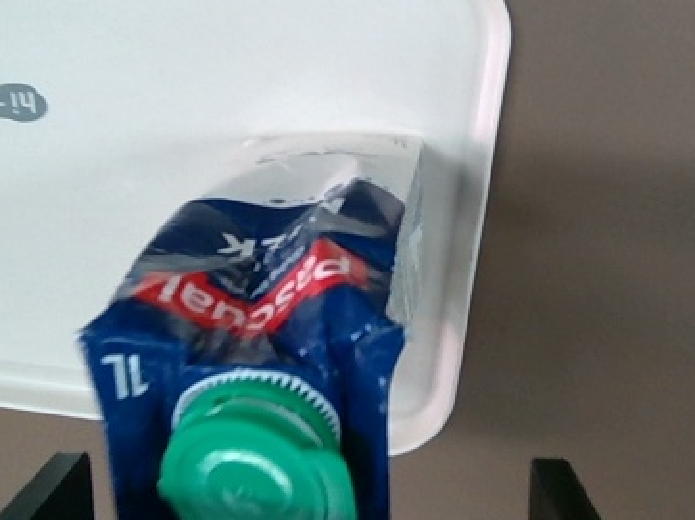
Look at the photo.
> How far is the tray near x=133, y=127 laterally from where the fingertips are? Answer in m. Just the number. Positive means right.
-0.088
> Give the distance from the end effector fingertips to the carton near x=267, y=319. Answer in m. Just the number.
0.039
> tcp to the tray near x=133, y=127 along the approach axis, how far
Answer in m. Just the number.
0.164
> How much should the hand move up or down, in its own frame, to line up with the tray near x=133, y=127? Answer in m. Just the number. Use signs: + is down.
-0.075
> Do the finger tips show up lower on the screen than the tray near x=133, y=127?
yes
